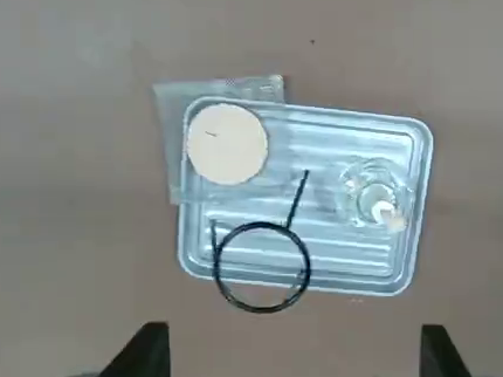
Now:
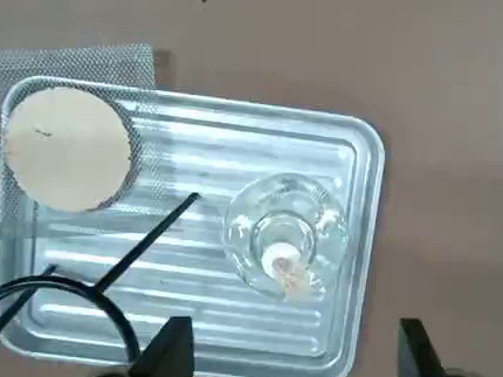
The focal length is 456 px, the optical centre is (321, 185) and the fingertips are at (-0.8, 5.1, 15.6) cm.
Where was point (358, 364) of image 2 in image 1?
[414, 279]
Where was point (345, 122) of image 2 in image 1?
[406, 121]
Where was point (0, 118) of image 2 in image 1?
[183, 125]
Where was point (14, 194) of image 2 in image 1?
[190, 174]
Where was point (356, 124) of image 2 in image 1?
[413, 122]
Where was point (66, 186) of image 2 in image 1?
[226, 168]
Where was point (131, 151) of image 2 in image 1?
[268, 144]
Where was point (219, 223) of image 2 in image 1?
[322, 189]
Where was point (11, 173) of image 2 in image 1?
[189, 161]
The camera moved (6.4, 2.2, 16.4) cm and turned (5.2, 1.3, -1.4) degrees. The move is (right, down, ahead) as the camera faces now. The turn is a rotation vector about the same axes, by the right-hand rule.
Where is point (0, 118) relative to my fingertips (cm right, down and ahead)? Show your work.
Same point in image 1: (183, 125)
Lens distortion: small
Corrected for the turn = (183, 125) rotated by (-5.2, -1.3, 1.4) degrees = (174, 163)
Disparity in x = 174 - 0 = 174 px
Pixels from centre = 174 - 321 = -147 px
Depth = (focal length · move right - pixels from centre · move ahead) / disparity = (456 · 6.4 - (-147) · 16.4) / 174 = (2918.4 - (-2410.8)) / 174 = 5329.2 / 174 = 30.6 cm
Right of the camera ≈ -21.8 cm
Down from the camera ≈ -4.6 cm
Offset = (right, down, depth) - fingertips = (-21.8, -4.6, 30.6) - (-0.8, 5.1, 15.6) = (-21.0, -9.7, 15.0) cm
Between the fingers? no
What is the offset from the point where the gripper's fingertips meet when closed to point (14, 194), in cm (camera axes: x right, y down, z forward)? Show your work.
Same point in image 1: (190, 174)
Lens distortion: small
Corrected for the turn = (190, 174) rotated by (-5.2, -1.3, 1.4) degrees = (178, 212)
Disparity in x = 178 - 14 = 164 px
Pixels from centre = 178 - 321 = -143 px
Depth = (focal length · move right - pixels from centre · move ahead) / disparity = (456 · 6.4 - (-143) · 16.4) / 164 = (2918.4 - (-2345.2)) / 164 = 5263.6 / 164 = 32.1 cm
Right of the camera ≈ -21.9 cm
Down from the camera ≈ 0.7 cm
Offset = (right, down, depth) - fingertips = (-21.9, 0.7, 32.1) - (-0.8, 5.1, 15.6) = (-21.1, -4.4, 16.5) cm
Between the fingers? no
